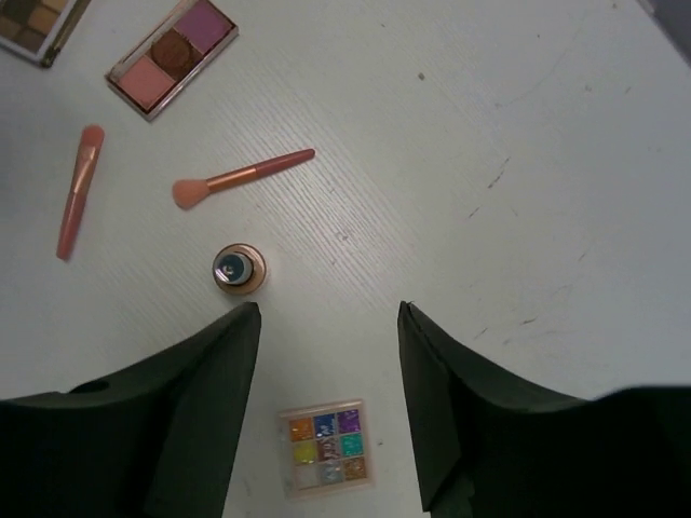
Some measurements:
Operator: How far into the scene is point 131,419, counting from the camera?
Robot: 62 millimetres
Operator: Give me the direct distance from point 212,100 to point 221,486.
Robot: 314 millimetres
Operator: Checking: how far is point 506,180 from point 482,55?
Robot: 115 millimetres
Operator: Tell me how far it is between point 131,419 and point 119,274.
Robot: 305 millimetres
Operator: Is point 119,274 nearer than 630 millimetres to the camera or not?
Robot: yes
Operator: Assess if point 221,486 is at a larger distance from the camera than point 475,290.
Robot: no
